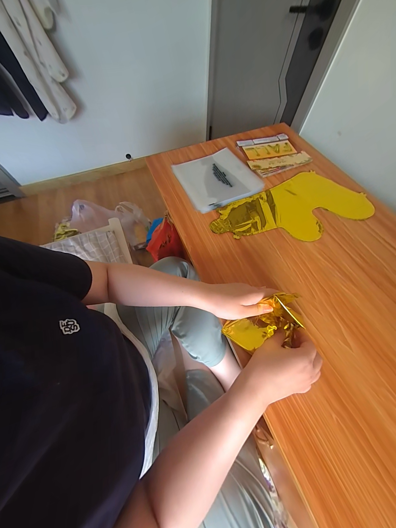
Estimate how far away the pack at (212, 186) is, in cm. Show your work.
Edges: (171, 167), (263, 187)
True size ~ 28.2 cm
Size in pixels = sqrt((263 - 171)**2 + (187 - 167)**2) = 94 px
Focal length ~ 180 px
Depth = focal length * true size / size in pixels = 180 * 28.2 / 94 = 54.0 cm
